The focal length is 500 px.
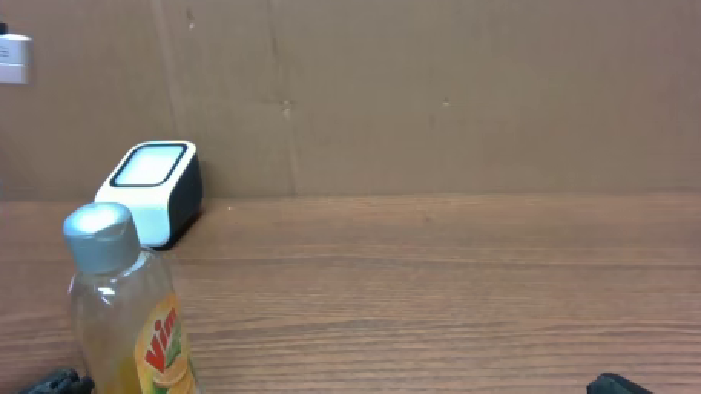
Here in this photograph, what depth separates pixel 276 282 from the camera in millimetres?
469

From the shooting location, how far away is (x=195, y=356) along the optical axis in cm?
38.1

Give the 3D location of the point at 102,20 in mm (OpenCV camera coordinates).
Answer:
(-301, -213, 605)

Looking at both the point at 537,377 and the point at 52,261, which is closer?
the point at 537,377

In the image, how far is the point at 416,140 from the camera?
1.985 feet

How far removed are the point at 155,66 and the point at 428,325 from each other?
45.9cm

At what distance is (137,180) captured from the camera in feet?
1.816

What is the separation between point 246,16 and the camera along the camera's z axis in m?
0.578

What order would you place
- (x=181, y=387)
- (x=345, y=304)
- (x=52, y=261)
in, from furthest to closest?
(x=52, y=261) → (x=345, y=304) → (x=181, y=387)

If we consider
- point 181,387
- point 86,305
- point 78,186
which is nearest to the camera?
point 86,305

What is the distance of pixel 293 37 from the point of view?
57.9 centimetres

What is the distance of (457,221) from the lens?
1.818 feet

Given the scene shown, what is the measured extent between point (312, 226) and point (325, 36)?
0.218m

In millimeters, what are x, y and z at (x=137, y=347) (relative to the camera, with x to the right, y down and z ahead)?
(-108, 76, 248)

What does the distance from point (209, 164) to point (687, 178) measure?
585 mm

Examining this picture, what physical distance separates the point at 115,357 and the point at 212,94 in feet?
1.412

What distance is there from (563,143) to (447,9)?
0.670 feet

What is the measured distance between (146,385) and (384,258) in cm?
28.1

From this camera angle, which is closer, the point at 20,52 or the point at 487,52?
the point at 20,52

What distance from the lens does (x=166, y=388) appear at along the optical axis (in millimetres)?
263

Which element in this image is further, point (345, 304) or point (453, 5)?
point (453, 5)

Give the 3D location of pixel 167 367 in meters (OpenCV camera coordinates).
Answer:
(-0.098, 0.091, 0.262)

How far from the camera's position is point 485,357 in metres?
0.356
